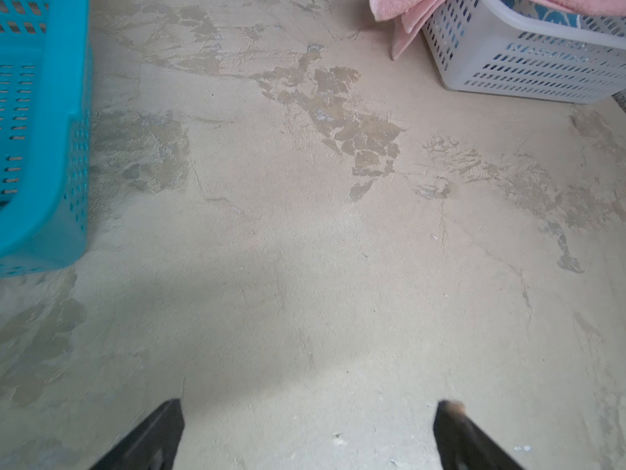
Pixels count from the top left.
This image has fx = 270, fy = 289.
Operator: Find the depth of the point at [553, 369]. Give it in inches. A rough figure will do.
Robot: 10
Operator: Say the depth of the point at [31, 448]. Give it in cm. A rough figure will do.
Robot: 15
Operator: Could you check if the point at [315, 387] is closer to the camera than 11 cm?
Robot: No.
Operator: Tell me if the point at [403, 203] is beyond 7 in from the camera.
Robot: Yes.
